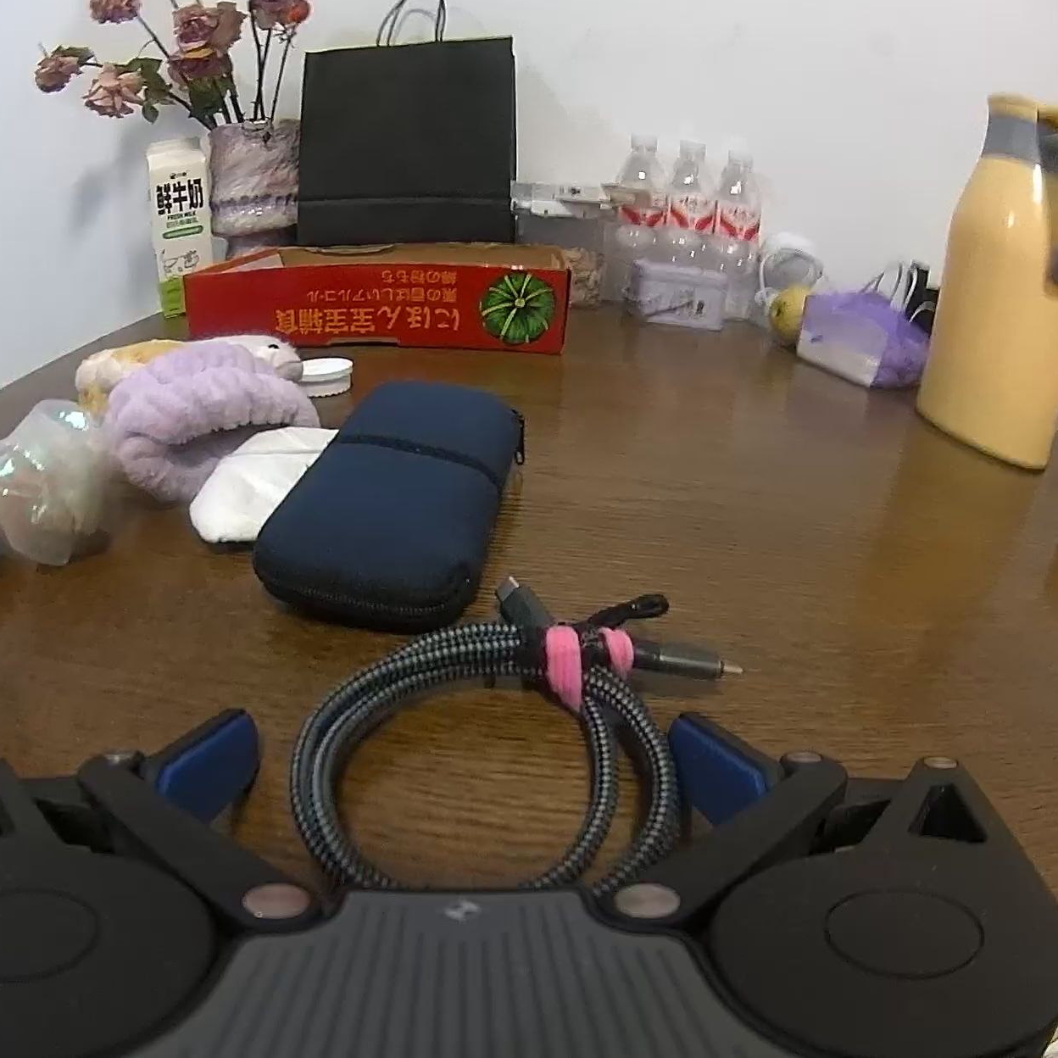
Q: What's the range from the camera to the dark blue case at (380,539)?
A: It's 7.6 in away.
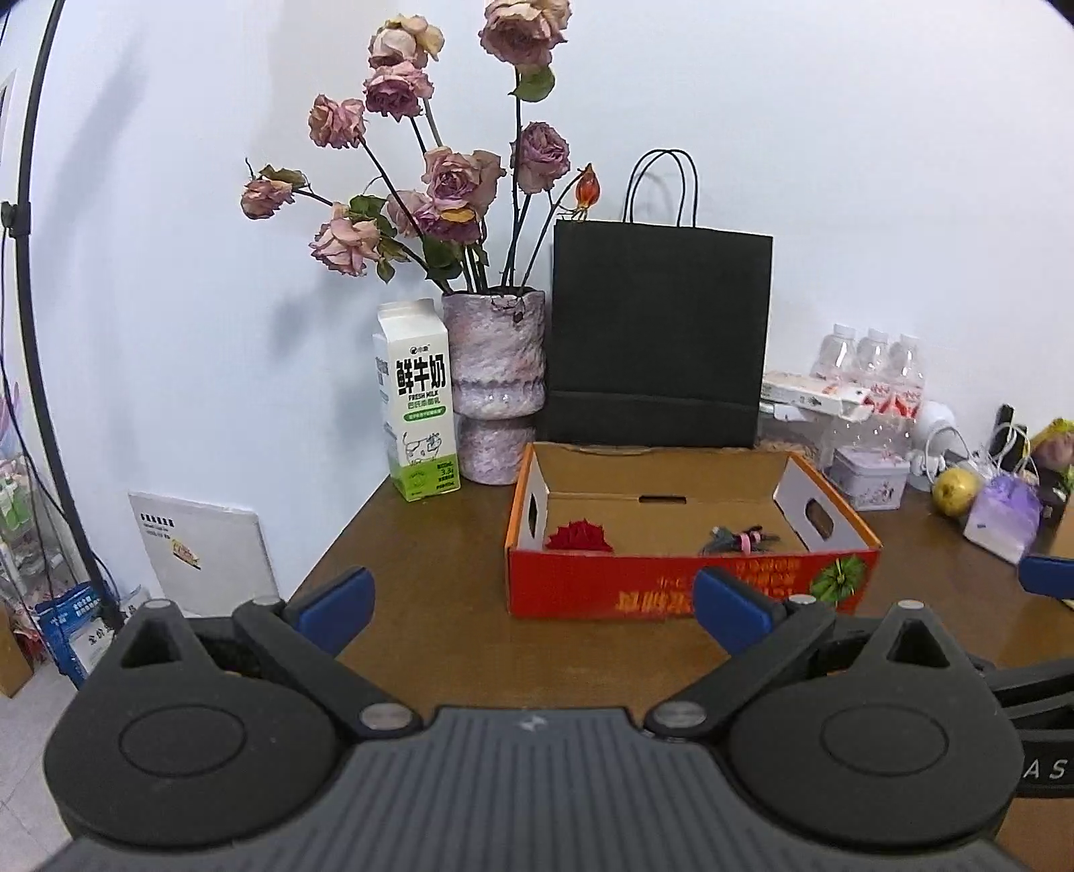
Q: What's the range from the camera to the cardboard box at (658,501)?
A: It's 23.4 in away.
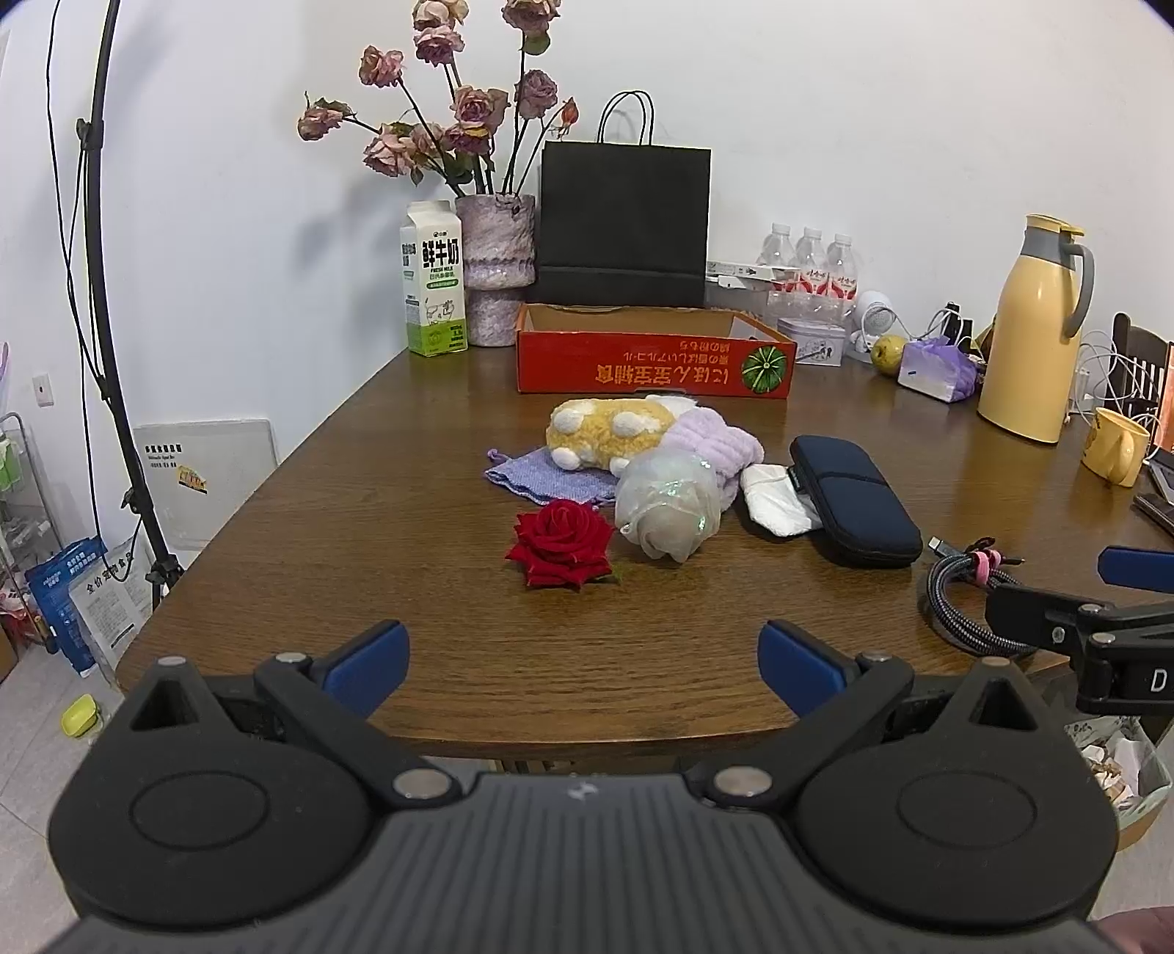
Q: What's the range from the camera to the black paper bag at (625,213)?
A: It's 29.4 in away.
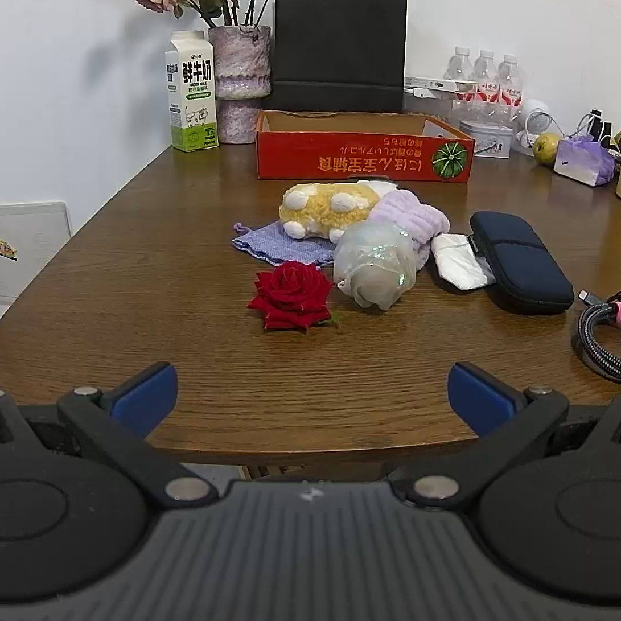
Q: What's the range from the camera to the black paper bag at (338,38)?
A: It's 29.0 in away.
